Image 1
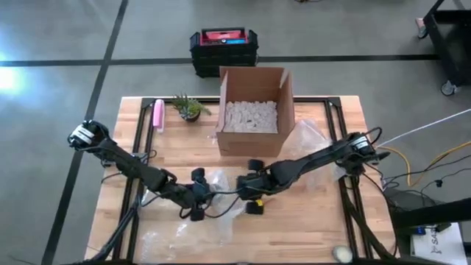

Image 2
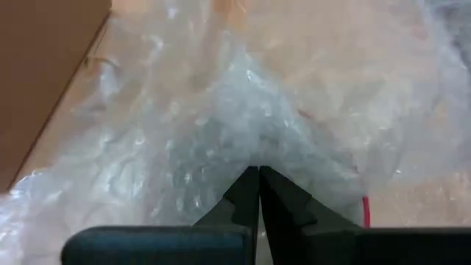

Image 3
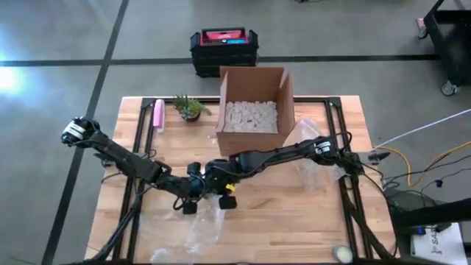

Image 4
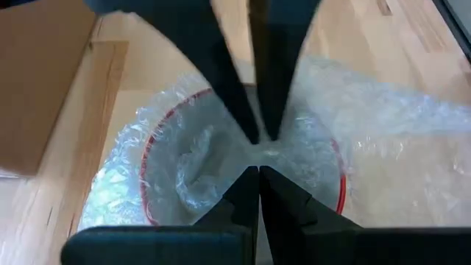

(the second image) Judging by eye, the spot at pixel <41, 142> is 9 inches from the camera.
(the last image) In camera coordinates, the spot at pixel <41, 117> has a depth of 8 inches.
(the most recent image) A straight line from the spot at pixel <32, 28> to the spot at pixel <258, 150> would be 9 inches long.
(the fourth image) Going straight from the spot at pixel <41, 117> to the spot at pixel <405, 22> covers 16 inches.
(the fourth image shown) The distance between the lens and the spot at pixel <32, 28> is 8 inches.
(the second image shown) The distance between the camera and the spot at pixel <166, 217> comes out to 8 inches.
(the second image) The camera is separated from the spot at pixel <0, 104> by 8 inches.
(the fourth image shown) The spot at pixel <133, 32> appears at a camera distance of 11 inches.
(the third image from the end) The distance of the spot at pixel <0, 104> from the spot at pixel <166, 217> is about 6 inches.
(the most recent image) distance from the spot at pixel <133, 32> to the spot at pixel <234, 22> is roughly 5 inches
